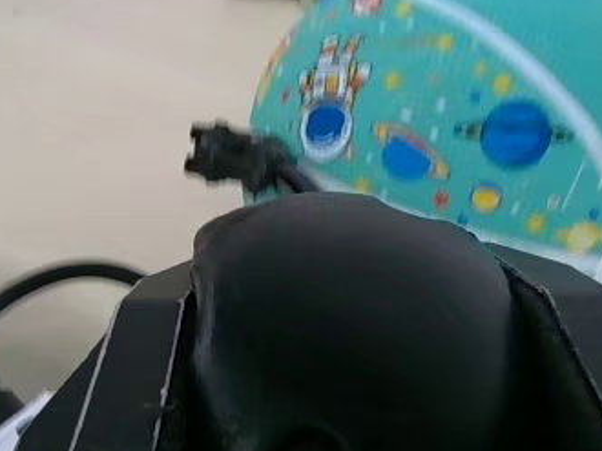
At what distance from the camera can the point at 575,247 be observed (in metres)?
0.213

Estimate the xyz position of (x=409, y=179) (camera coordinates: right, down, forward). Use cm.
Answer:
(3.3, -1.4, 21.9)

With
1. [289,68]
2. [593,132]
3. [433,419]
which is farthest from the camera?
[289,68]

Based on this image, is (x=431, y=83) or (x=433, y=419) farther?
(x=431, y=83)

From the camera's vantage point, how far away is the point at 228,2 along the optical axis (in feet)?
1.890

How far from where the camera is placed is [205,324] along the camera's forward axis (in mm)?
67

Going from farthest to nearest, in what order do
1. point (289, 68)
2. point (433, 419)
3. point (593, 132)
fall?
point (289, 68), point (593, 132), point (433, 419)

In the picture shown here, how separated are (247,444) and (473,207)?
16.5cm

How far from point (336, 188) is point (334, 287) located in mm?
165

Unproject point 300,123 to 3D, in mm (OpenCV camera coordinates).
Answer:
(0, -35, 241)

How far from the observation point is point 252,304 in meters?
0.065

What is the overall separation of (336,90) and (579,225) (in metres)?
0.086

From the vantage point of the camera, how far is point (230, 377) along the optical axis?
63mm

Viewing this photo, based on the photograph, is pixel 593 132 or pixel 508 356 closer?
pixel 508 356

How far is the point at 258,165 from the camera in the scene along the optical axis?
0.227 metres

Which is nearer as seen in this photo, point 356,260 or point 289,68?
point 356,260

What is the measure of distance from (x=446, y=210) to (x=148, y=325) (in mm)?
159

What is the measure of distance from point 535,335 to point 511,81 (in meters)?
0.156

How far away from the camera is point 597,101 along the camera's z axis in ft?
0.683

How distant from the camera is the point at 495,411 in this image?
0.064 meters

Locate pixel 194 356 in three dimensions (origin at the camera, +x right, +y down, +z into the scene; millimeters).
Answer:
(-10, 12, 66)

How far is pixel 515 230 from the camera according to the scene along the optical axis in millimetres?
212

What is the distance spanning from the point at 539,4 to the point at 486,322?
0.183 metres
